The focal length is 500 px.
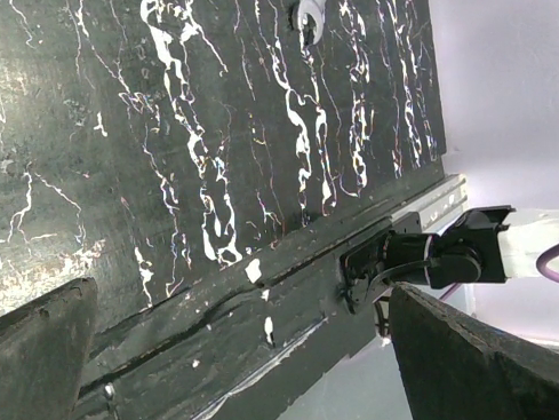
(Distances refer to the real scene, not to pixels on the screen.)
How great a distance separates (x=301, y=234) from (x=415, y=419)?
1.227 ft

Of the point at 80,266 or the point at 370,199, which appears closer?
the point at 80,266

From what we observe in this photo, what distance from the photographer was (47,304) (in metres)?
0.112

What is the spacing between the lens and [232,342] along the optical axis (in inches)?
16.53

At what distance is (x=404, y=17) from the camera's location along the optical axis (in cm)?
68.9

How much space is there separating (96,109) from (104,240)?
0.287 feet

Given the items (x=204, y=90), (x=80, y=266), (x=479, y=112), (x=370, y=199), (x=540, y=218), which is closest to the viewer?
(x=80, y=266)

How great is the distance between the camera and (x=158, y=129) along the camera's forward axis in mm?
362

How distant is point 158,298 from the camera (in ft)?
1.171

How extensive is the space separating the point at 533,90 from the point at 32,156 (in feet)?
2.256

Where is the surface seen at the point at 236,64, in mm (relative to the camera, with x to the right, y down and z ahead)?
(-38, -125, 430)

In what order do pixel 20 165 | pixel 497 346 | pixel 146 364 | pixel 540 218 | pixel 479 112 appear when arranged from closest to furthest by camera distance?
1. pixel 497 346
2. pixel 20 165
3. pixel 146 364
4. pixel 540 218
5. pixel 479 112

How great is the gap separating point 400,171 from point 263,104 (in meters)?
0.284

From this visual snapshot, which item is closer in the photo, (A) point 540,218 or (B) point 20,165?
(B) point 20,165

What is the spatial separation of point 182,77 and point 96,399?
242mm

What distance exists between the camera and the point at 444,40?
30.55 inches

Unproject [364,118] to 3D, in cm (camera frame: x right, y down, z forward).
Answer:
(9.9, -10.8, 59.8)

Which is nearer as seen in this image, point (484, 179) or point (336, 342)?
point (336, 342)

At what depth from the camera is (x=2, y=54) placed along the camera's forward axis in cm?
27.7

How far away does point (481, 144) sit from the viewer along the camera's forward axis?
2.610 feet

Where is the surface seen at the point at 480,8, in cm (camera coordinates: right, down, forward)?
(28.9, -28.9, 73.8)

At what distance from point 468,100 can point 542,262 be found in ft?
1.246

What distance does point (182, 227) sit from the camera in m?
0.377
